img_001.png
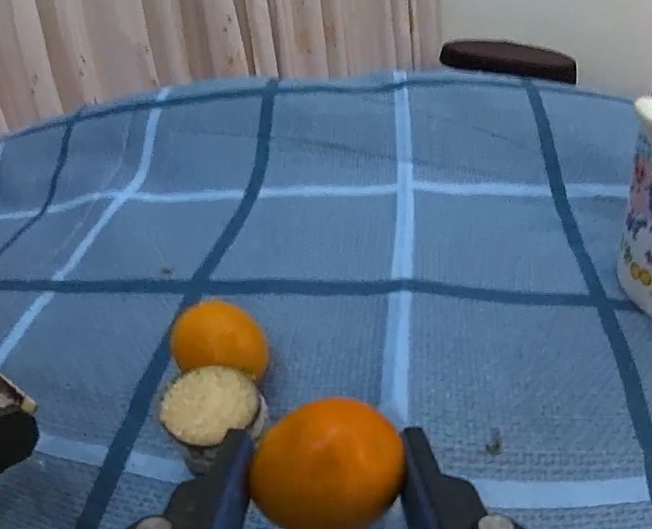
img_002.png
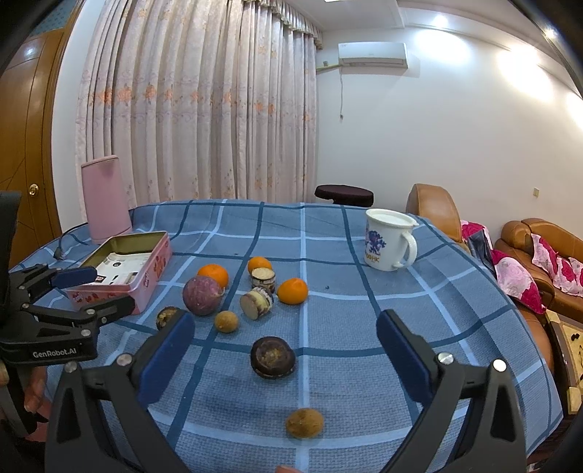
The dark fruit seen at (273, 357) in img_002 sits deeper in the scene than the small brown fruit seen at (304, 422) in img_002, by 5.8 centimeters.
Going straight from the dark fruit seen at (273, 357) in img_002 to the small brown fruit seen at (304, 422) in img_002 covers 7.0 centimeters.
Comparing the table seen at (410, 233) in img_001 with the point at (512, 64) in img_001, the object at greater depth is the point at (512, 64) in img_001.
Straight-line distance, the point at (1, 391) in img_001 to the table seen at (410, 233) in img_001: 21.2 centimeters.
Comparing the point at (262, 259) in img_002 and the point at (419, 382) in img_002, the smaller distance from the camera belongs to the point at (419, 382) in img_002.
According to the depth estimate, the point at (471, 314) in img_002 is 21.5 centimeters from the camera.
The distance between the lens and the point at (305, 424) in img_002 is 12.7 centimeters.
